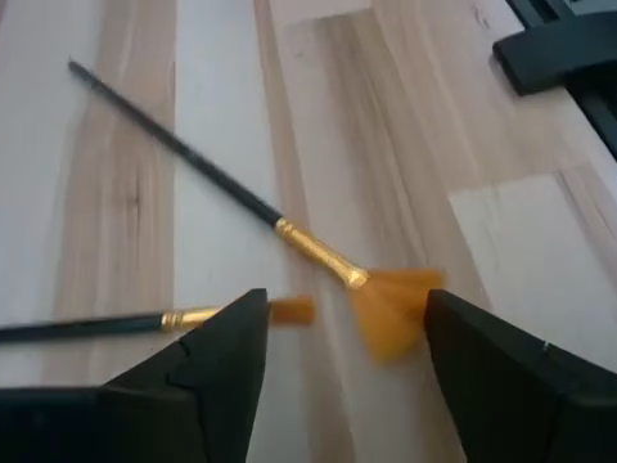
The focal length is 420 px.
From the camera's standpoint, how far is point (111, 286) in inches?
5.05

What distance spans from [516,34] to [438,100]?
0.130ft

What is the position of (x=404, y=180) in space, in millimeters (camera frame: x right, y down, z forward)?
(31, -16, 133)

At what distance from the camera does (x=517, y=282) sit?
0.112 metres

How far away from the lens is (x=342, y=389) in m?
0.105

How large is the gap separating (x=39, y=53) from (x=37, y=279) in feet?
0.398

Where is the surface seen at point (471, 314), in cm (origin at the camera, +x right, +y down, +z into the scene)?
(3.6, 1.8, 9.0)

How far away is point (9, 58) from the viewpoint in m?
0.195

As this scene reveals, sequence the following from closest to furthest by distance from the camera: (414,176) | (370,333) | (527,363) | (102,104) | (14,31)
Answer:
(527,363) < (370,333) < (414,176) < (102,104) < (14,31)

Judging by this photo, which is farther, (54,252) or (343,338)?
(54,252)

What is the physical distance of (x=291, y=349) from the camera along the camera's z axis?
0.366 ft

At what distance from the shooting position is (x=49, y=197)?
0.149 m

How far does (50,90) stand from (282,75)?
3.94 inches

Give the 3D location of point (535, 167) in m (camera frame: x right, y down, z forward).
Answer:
(0.072, -0.020, 0.130)

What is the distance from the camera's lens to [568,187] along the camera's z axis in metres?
0.125

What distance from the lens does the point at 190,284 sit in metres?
0.125

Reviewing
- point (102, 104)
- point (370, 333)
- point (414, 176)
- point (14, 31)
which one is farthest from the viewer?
point (14, 31)

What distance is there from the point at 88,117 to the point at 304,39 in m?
0.093

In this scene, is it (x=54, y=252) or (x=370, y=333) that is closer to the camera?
(x=370, y=333)

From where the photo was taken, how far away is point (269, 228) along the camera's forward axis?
13.1cm

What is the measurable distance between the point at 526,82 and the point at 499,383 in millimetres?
112

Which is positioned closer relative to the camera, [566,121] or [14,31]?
[566,121]

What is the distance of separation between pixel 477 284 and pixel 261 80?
11.2 cm
